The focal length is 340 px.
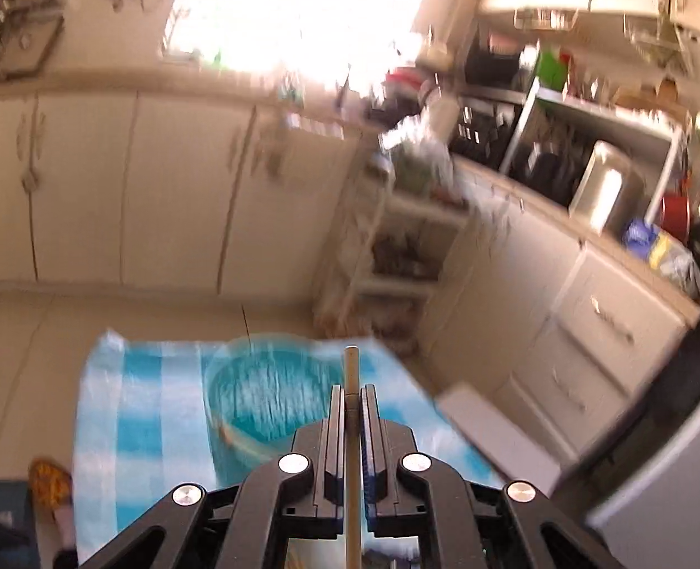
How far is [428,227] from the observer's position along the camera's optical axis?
1.309 meters

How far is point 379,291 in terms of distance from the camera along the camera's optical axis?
49.02 inches

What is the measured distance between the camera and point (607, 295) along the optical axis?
0.662m

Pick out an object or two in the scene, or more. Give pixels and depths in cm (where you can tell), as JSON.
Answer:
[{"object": "wooden chopstick", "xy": [352, 504]}, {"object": "cluttered counter", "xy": [599, 186], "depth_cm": 86.7}, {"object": "teal basket", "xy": [265, 398], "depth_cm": 30.8}]

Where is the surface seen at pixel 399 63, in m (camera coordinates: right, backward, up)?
(0.226, -1.311, 1.013)

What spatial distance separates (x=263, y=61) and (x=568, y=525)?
67.31 inches

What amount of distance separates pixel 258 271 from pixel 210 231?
241 millimetres

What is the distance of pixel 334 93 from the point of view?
146.7 cm

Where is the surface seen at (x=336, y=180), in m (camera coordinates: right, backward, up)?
(-0.044, -1.133, 0.355)

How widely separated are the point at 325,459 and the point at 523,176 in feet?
4.436

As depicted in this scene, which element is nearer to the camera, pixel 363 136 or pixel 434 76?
pixel 363 136

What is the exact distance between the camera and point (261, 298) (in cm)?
129.5

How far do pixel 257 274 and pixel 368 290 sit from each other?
0.410 m

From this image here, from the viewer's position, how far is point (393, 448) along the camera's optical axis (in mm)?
86

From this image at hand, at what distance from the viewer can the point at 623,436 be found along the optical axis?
57.6cm

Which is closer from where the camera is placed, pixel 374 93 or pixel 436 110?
pixel 436 110

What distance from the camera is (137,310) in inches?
41.59

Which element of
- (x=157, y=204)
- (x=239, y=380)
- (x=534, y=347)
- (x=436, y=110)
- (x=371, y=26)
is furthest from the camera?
(x=371, y=26)
